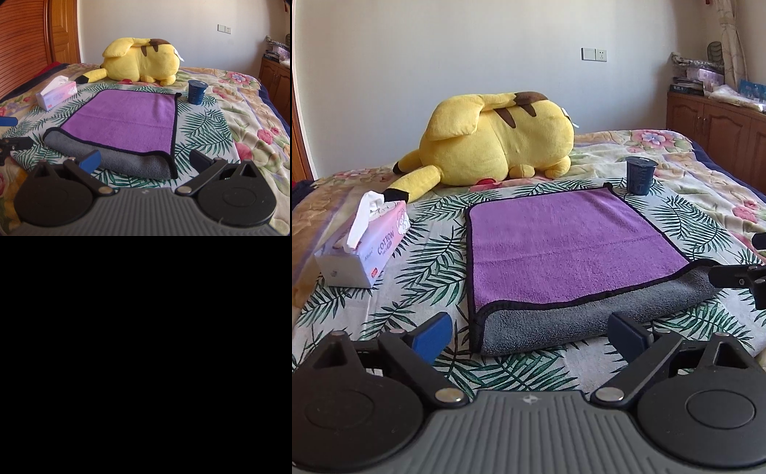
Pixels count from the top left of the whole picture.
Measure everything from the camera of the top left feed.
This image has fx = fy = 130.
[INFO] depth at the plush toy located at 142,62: 577mm
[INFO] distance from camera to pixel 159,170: 191mm
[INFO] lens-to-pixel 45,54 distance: 679mm
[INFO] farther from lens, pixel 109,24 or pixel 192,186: Pixel 109,24
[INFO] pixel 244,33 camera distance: 987mm
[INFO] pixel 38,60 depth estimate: 634mm
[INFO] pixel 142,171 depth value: 195mm
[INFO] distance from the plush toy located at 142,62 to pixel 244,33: 1420mm
